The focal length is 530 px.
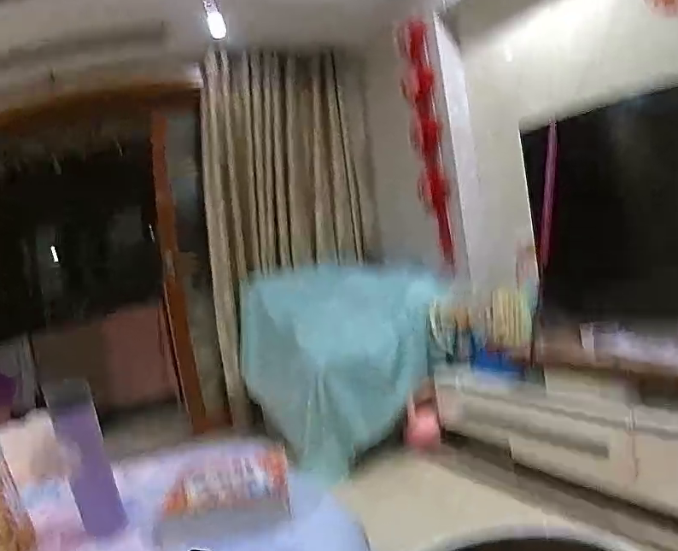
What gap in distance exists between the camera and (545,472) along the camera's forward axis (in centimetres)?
158.1

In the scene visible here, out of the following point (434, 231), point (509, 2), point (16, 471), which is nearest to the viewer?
point (16, 471)

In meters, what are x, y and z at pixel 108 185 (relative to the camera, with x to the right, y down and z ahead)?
(-1.652, -0.710, 3.497)

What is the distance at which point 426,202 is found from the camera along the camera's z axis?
2364 mm

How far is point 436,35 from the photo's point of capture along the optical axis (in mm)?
2259

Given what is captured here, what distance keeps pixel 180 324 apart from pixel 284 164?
3.470ft

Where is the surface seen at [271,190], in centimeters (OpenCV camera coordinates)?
(-38.2, -48.1, 292.6)

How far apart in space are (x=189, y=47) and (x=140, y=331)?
202.9 centimetres

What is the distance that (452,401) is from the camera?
193.4 centimetres

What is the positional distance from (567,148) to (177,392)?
320.5 centimetres

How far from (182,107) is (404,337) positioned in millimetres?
2012

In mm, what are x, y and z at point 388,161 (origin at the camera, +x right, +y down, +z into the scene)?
(263, -655, 2963)

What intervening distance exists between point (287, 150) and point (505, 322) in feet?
5.55

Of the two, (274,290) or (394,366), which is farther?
(274,290)

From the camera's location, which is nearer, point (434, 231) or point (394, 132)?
point (434, 231)

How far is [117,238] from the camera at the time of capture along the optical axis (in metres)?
3.57

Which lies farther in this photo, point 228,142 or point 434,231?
point 228,142

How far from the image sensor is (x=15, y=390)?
3.33 m

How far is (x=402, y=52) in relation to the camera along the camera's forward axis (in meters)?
2.45

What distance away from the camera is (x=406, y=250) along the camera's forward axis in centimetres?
281.8

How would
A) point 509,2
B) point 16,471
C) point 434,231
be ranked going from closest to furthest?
point 16,471
point 509,2
point 434,231

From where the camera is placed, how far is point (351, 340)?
7.023 feet

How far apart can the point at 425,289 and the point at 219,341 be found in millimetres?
1184
